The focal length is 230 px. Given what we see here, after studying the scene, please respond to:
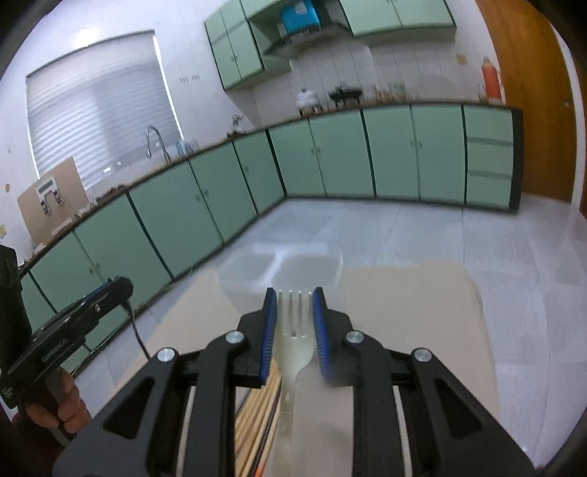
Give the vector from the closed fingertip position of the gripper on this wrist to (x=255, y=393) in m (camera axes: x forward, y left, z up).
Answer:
(0.110, 0.052, -0.160)

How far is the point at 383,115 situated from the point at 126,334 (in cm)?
227.7

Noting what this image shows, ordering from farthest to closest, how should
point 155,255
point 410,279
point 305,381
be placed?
point 155,255 → point 410,279 → point 305,381

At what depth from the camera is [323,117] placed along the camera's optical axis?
155.9cm

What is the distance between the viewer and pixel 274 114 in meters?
2.343

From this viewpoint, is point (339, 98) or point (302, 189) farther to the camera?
point (302, 189)

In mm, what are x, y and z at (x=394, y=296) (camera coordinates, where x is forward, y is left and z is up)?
(321, -156, -88)

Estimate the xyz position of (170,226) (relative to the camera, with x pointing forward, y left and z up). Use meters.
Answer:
(1.352, 0.835, 0.090)

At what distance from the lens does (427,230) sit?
1237mm

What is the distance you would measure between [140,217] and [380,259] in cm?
145.8

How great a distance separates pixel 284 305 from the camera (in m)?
0.124

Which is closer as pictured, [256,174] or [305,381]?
[305,381]

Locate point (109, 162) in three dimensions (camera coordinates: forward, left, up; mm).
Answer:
(1291, 1512, 637)

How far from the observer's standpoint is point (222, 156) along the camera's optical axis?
1.594m

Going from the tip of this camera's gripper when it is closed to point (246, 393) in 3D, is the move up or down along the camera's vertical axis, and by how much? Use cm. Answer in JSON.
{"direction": "down", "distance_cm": 16.7}

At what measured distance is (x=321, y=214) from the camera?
1.806 metres

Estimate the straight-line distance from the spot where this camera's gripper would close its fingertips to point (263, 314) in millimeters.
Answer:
36

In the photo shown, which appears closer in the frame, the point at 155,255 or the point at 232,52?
the point at 155,255

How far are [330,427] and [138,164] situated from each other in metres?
2.088

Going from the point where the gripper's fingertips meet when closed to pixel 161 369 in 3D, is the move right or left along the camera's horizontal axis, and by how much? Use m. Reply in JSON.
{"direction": "left", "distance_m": 0.046}

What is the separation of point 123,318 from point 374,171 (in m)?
2.099

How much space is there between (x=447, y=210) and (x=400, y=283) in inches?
55.69

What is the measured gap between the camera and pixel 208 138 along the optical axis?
2.005 metres

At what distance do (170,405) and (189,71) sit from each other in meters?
2.594

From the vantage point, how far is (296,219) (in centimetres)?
183.6

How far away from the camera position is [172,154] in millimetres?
1738

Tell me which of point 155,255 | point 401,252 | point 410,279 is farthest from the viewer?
point 155,255
